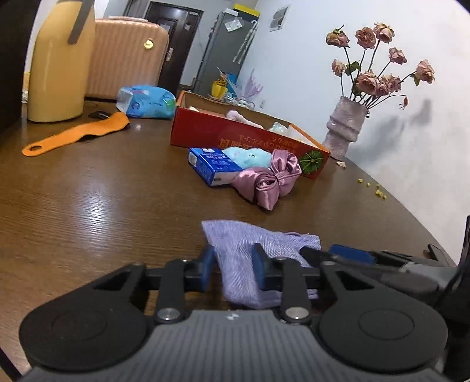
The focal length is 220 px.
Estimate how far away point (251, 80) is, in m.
2.381
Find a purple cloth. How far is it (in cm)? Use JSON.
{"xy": [232, 239], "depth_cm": 18.0}
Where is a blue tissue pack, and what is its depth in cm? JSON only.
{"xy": [217, 170], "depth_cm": 28.7}
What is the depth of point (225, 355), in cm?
4.3
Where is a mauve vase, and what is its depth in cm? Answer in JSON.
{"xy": [346, 120], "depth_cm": 70.0}
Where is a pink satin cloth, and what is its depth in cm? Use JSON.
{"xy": [263, 183], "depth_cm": 28.9}
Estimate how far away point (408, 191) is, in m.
0.640
